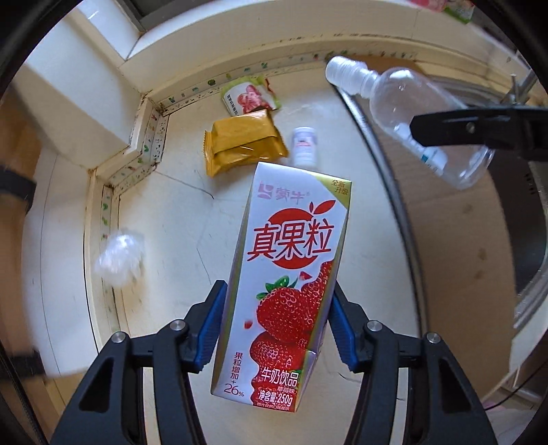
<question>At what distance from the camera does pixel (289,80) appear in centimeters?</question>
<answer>about 22.2 cm</answer>
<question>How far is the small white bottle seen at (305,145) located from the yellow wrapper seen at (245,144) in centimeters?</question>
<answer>about 5.9 cm</answer>
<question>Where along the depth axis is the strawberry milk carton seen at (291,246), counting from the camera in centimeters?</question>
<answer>about 9.8 cm</answer>
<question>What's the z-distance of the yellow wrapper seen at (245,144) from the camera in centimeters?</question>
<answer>about 18.8 cm</answer>
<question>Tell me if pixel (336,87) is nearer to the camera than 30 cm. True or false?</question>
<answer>true</answer>
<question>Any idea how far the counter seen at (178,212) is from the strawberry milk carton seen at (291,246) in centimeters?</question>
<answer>about 16.4 cm</answer>
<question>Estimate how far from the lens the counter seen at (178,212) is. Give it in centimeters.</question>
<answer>about 21.5 cm</answer>
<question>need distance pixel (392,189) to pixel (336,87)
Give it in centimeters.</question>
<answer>about 14.6 cm</answer>
